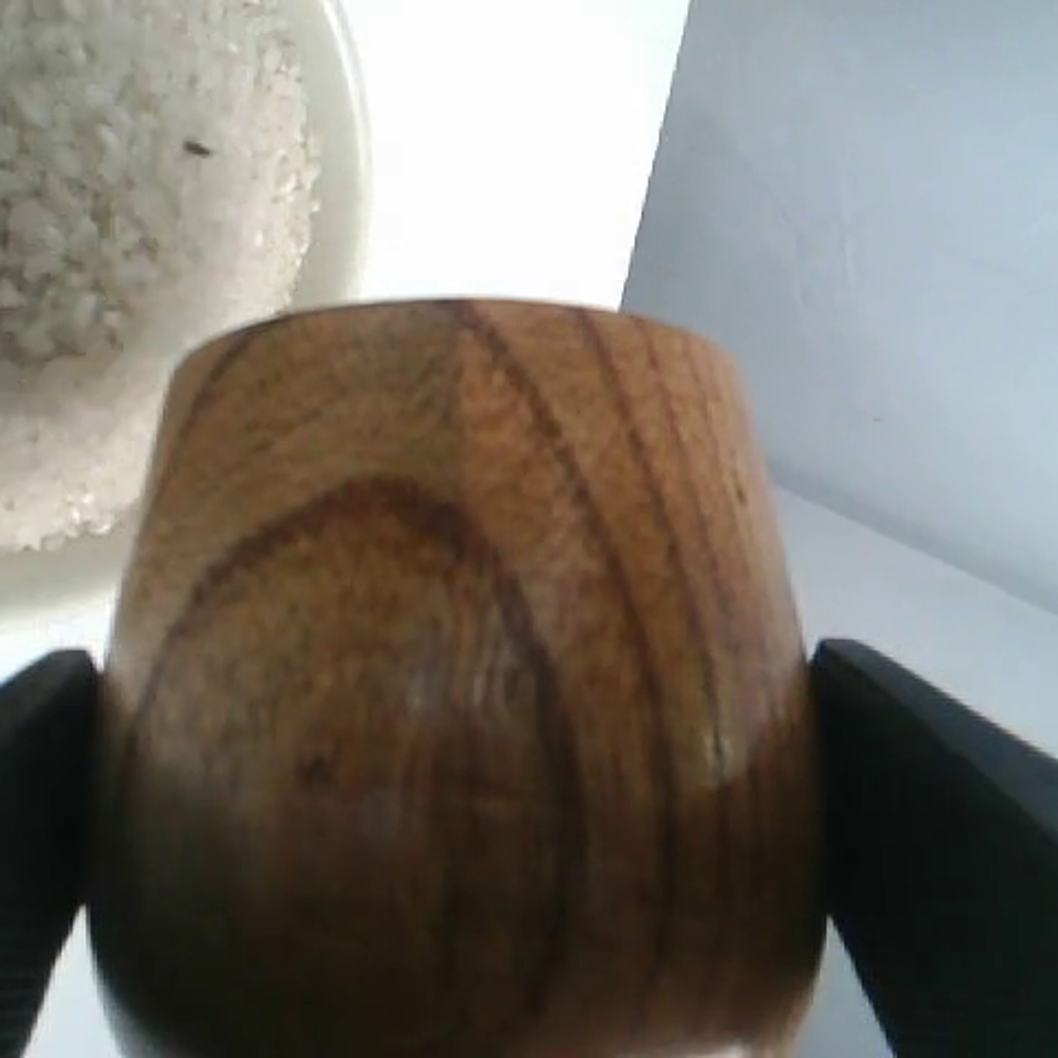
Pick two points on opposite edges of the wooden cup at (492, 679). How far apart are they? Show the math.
Physical size ≈ 6.2 cm
Opposite edges: (106, 679), (805, 679)
Size in pixels = 805 − 106 = 699 px
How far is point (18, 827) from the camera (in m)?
0.092
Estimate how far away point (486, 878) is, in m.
0.077
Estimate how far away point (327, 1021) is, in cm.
7.8
